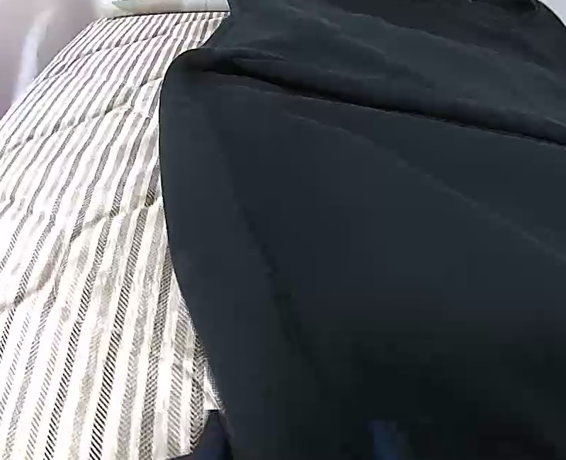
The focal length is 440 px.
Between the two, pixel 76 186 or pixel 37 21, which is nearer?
pixel 76 186

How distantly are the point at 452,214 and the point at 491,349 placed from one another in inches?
2.41

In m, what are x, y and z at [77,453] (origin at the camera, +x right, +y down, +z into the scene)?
(-0.066, 0.068, 0.112)

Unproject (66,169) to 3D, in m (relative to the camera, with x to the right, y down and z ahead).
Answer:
(-0.119, -0.037, 0.216)

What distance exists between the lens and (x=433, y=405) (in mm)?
121

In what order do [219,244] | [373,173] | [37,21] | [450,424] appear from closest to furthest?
[450,424]
[219,244]
[373,173]
[37,21]

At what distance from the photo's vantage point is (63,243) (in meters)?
0.177

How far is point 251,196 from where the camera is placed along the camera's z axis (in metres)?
0.172

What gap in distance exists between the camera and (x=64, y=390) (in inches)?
5.01

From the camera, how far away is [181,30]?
1.305 feet

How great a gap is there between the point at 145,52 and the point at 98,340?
0.289 metres

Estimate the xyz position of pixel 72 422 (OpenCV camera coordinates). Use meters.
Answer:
(-0.070, 0.060, 0.119)

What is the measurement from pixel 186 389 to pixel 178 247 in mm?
52

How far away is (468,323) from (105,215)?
6.32 inches

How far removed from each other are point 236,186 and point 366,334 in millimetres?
79

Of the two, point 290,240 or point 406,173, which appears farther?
point 406,173

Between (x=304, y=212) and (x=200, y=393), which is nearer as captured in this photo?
(x=200, y=393)

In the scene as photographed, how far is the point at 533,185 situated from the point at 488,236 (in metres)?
0.061

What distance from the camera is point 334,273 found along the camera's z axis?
0.149m

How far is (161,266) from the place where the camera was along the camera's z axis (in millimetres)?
169

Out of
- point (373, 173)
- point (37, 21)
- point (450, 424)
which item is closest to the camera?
point (450, 424)

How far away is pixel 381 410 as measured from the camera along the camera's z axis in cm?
11.9

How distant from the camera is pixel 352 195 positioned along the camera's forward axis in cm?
17.5
